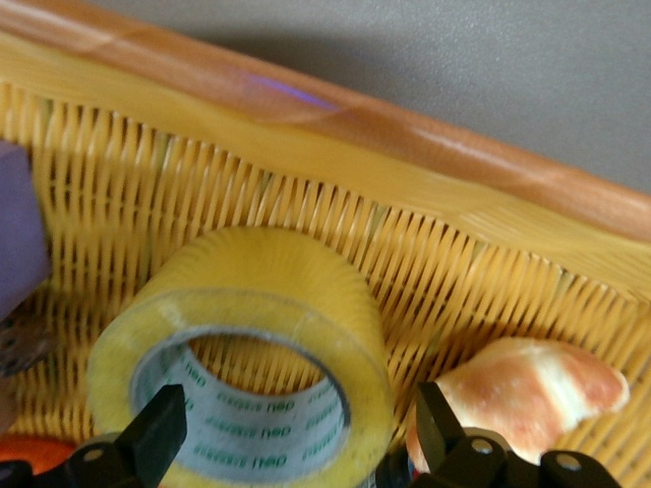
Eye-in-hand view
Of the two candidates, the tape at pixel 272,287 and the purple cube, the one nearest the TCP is the tape.
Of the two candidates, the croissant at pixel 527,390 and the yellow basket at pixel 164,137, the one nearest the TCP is the croissant.
